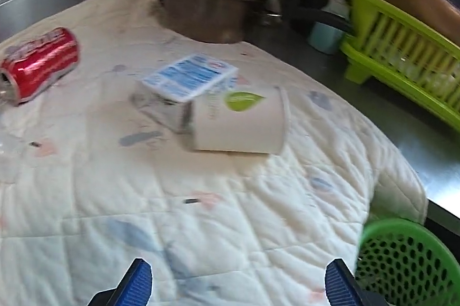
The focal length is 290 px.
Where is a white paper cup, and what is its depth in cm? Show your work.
Position in the image: (248, 119)
Edges: (192, 117), (287, 120)
Size in pixels = sqrt((287 - 192)^2 + (120 - 117)^2) = 95 px
Real size: about 8.5 cm
Distance from the camera = focal length * real size / size in pixels = 290 * 8.5 / 95 = 25.9 cm
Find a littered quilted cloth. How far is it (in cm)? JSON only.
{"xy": [2, 241], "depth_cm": 18.6}
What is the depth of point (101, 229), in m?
0.22
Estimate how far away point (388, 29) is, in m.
0.40
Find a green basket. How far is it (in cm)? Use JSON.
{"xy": [403, 262], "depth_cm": 44.4}
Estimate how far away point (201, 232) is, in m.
0.24
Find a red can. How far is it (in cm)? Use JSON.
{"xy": [31, 65], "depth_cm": 25.3}
